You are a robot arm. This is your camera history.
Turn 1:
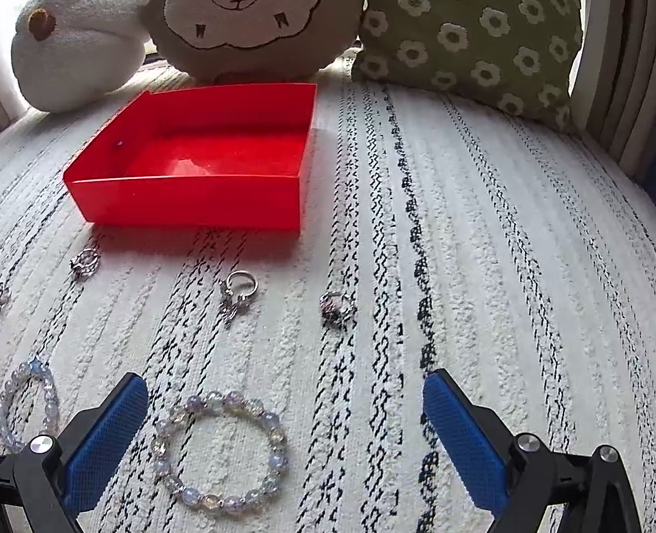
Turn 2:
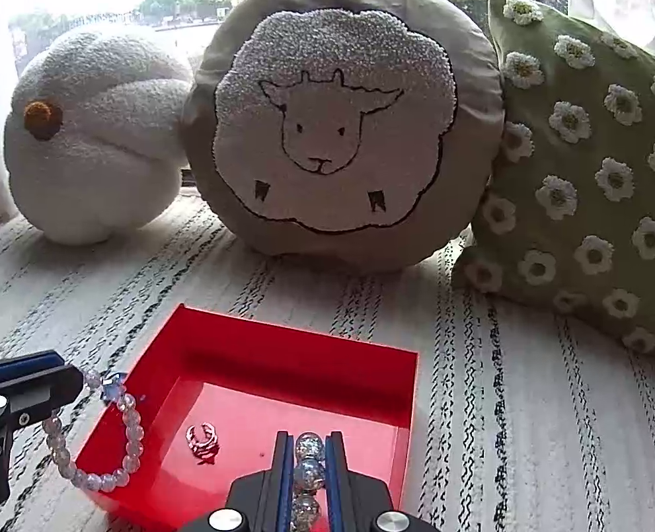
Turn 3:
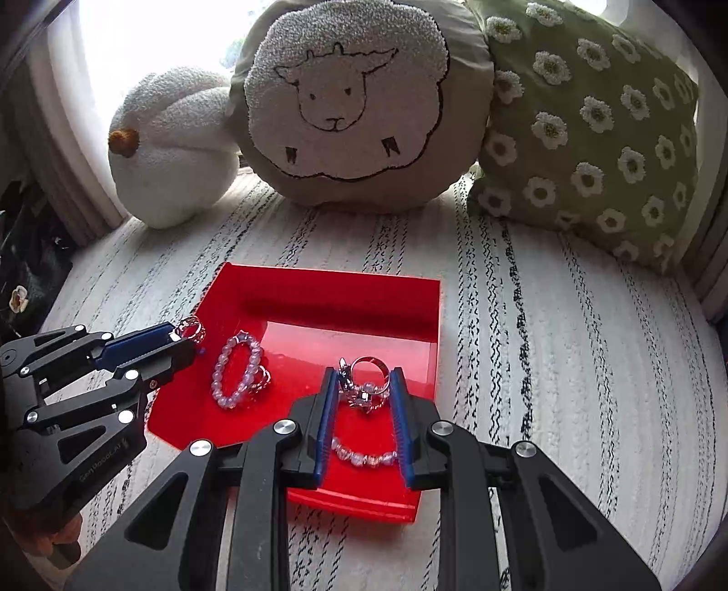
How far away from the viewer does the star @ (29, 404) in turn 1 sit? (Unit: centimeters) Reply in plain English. Along the camera's viewing axis, the star @ (29, 404) in turn 1 is 14.6cm out.
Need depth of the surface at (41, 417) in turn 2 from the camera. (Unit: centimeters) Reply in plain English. The distance from the camera to the surface at (41, 417) in turn 2 is 12.0cm.
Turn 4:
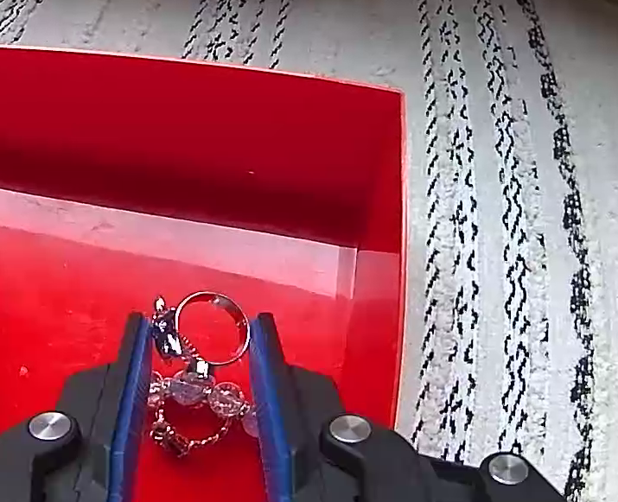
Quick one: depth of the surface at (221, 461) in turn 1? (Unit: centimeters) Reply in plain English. Relative to the camera, the surface at (221, 461) in turn 1 sits at a depth of 14.9cm.
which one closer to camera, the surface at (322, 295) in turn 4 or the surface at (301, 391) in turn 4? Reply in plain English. Measured from the camera, the closer of the surface at (322, 295) in turn 4 and the surface at (301, 391) in turn 4 is the surface at (301, 391) in turn 4.
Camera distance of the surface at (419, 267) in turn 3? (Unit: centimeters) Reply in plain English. The depth of the surface at (419, 267) in turn 3 is 30.1cm.
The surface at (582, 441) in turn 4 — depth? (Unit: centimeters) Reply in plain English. The distance between the lens and the surface at (582, 441) in turn 4 is 16.4cm.
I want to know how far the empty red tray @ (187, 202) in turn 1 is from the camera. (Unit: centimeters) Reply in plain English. Seen from the camera, the empty red tray @ (187, 202) in turn 1 lies at a depth of 22.9cm.
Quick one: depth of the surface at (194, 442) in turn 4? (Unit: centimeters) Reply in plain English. Seen from the camera, the surface at (194, 442) in turn 4 lies at a depth of 14.5cm.
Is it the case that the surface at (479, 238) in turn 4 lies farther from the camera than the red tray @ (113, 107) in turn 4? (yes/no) Yes
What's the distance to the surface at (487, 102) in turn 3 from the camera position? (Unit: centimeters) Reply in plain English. In camera coordinates, the surface at (487, 102) in turn 3 has a depth of 24.4cm.
